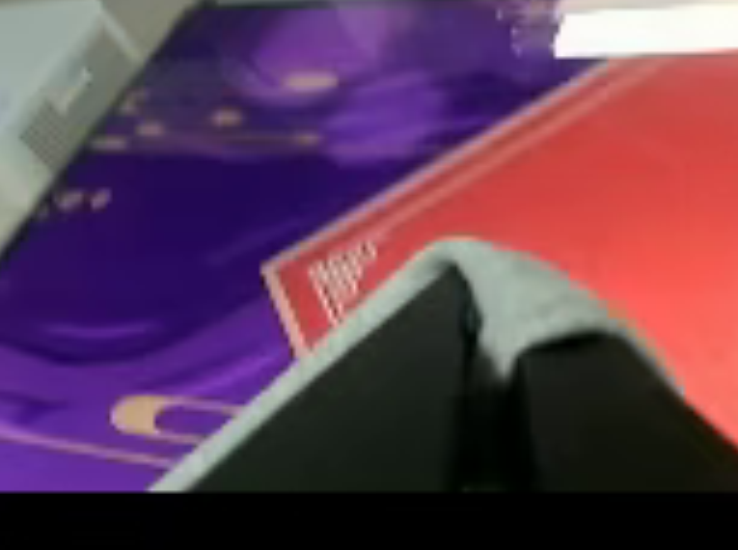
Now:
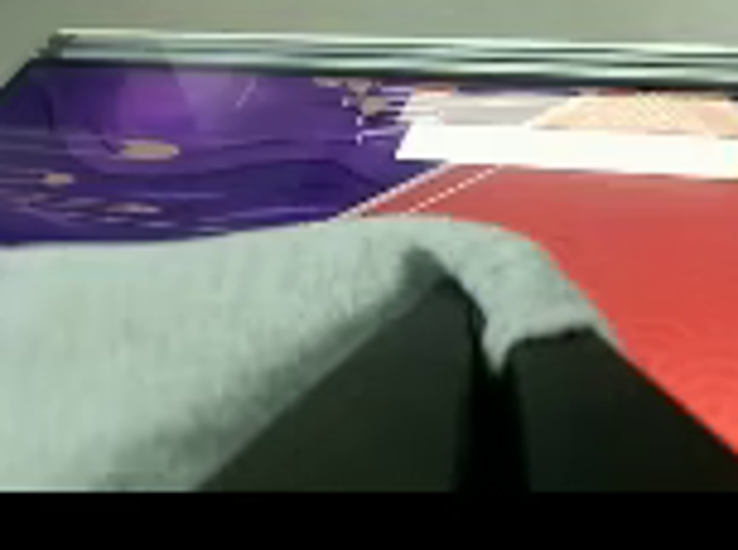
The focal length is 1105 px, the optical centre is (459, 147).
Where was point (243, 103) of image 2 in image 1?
[397, 27]
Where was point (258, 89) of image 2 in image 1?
[410, 12]
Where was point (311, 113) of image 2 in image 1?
[462, 28]
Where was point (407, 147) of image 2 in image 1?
[566, 48]
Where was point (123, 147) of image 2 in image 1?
[286, 80]
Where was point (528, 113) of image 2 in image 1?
[686, 3]
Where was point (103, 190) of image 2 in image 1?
[270, 123]
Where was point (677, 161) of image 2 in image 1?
out of view
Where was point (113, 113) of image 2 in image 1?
[272, 50]
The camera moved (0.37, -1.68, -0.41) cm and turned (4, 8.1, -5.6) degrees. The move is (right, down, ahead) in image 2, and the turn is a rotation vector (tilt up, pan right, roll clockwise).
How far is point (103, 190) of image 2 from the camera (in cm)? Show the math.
In image 1: (270, 123)
Lens distortion: small
Corrected for the turn = (270, 123) rotated by (-4, -8.1, 5.6) degrees = (104, 174)
Disparity in y = 174 − 190 = -16 px
Pixels from centre = 174 − 147 = 27 px
Depth = (focal length × move down − pixels from centre × move ahead) ÷ disparity = (1105 × (-1.68) − 27 × (-0.41)) ÷ (-16) = (-1856.4 − (-11.07)) ÷ (-16) = -1845.33 ÷ (-16) = 115.3 cm
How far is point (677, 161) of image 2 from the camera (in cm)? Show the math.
In image 1: out of view, so can't triangulate
Estimated depth ≈ 103.7 cm
